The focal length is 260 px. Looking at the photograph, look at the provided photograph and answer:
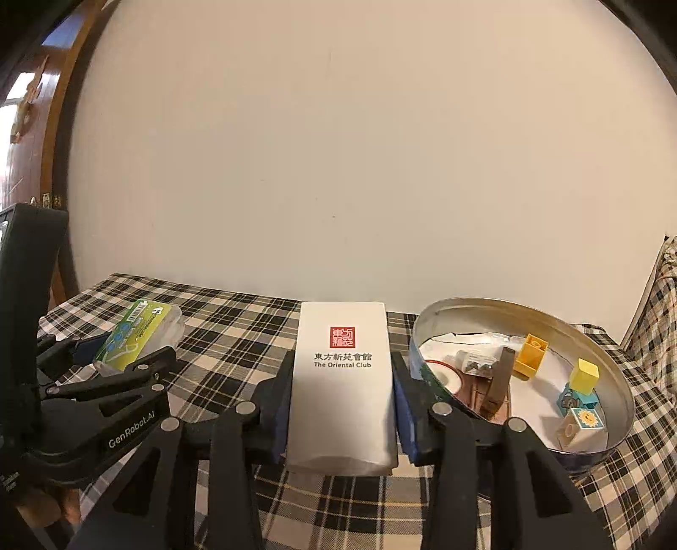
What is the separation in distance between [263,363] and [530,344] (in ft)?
1.016

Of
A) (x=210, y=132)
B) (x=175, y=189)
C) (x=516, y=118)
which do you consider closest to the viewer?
(x=516, y=118)

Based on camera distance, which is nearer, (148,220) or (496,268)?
(496,268)

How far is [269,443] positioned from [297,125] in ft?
1.220

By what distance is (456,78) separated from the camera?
0.814 ft

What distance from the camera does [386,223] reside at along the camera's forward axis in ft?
1.155

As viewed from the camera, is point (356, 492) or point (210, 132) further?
point (210, 132)

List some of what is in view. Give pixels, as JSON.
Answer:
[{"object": "round metal tin", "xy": [570, 336]}]

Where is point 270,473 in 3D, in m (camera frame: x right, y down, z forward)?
(-0.052, 0.135, 0.152)

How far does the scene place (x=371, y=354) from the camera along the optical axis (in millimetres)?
109

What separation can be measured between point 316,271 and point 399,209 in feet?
0.505

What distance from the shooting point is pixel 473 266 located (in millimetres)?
358

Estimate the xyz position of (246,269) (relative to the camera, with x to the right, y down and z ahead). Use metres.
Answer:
(-0.157, -0.033, 0.411)

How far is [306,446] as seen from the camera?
0.273 feet

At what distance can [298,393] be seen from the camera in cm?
9.8

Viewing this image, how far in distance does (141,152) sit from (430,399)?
0.592 meters

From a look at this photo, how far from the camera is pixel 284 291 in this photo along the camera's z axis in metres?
0.416

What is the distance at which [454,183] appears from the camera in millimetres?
315
